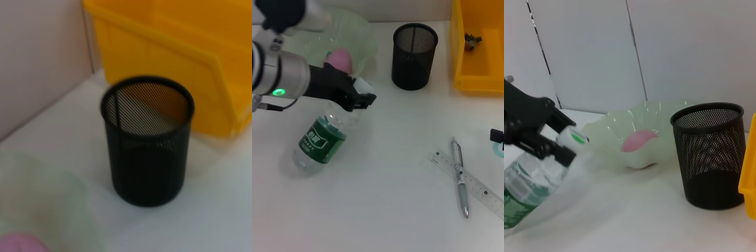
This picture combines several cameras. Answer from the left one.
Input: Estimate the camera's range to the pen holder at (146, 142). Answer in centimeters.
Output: 25.2 cm
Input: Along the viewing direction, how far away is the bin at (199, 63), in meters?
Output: 0.317 m
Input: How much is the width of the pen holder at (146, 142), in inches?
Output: 2.8 in
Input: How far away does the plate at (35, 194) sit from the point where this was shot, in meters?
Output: 0.295 m
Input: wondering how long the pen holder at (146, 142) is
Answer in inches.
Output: 5.0 in
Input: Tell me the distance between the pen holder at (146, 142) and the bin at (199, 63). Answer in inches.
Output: 4.4 in
